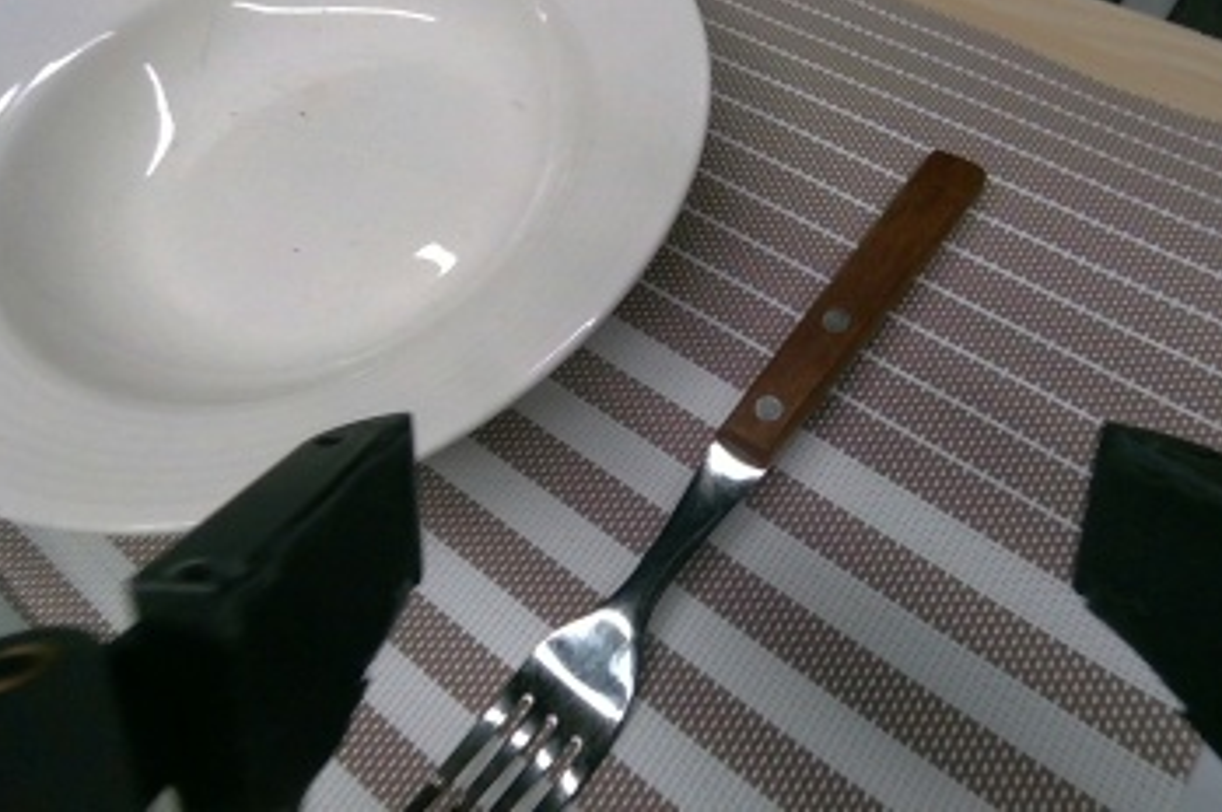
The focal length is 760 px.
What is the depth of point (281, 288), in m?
0.198
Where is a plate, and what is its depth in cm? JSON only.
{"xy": [309, 187], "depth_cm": 21.3}
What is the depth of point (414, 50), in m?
0.228
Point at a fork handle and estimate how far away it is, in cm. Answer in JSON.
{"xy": [936, 194], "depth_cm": 19.2}
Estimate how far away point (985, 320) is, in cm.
18.5
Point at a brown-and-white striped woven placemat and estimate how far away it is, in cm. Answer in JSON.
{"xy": [887, 670], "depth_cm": 15.3}
